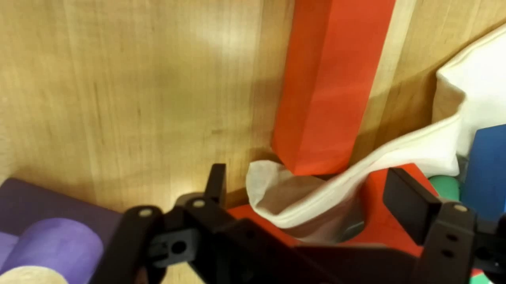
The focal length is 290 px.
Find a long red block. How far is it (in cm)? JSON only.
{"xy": [340, 27], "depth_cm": 14.0}
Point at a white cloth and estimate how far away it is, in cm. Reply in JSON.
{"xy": [475, 95], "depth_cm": 22.4}
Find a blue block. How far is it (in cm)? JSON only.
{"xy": [484, 187], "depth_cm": 20.9}
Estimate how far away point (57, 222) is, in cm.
15.6
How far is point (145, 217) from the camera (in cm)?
10.1
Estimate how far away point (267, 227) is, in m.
0.19
